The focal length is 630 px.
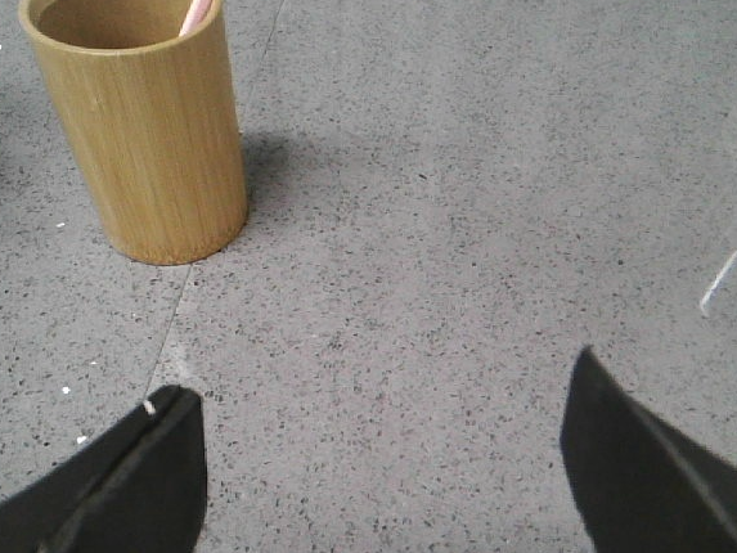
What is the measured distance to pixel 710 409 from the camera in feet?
1.007

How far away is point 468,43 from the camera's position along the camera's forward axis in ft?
1.635

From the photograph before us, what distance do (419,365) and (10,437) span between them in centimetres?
18.7

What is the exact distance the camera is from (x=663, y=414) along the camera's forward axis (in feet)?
0.998

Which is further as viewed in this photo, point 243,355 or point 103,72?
point 243,355

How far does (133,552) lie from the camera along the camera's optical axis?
3.48 inches

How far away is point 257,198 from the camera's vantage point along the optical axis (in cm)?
38.1

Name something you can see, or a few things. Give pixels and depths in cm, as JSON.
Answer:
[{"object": "holder", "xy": [142, 113], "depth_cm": 26.8}]

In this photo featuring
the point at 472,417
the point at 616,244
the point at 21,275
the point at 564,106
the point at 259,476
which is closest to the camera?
the point at 259,476

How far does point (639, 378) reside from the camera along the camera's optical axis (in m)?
0.315

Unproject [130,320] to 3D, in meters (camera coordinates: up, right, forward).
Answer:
(-0.022, -0.120, 0.323)

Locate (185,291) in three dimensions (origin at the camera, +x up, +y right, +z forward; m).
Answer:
(-0.008, -0.097, 0.336)

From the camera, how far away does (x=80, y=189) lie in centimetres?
37.9

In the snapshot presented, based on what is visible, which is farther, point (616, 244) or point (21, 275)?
point (616, 244)

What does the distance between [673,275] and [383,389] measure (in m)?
0.180

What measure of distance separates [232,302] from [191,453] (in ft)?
0.746

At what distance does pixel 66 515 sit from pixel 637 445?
7.3 centimetres

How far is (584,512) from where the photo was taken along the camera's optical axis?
4.25 inches
